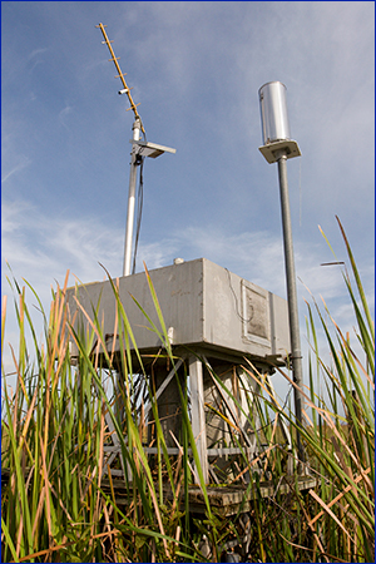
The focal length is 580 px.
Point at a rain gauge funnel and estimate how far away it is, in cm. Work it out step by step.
Pixel: (276, 123)
Opposite edges: (270, 83), (276, 161)
Span in pixels = sqrt((276 - 270)^2 + (161 - 83)^2) = 78 px
Actual span: about 60.0 cm
Distance = focal length * actual span / span in pixels = 580 * 60.0 / 78 = 446.2 cm
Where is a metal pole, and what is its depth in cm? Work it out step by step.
Pixel: (292, 298)
Opposite edges: (282, 151), (302, 461)
Span in pixels = sqrt((302 - 282)^2 + (461 - 151)^2) = 311 px
Actual span: about 215.1 cm
Distance = focal length * actual span / span in pixels = 580 * 215.1 / 311 = 401.2 cm
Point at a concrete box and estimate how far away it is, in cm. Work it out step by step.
Pixel: (193, 311)
Opposite edges: (68, 291), (286, 323)
Span in pixels = sqrt((286 - 68)^2 + (323 - 291)^2) = 220 px
Actual span: about 154.7 cm
Distance = focal length * actual span / span in pixels = 580 * 154.7 / 220 = 407.8 cm
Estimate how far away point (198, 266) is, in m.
3.950
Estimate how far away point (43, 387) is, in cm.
202.1
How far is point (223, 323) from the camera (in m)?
4.024
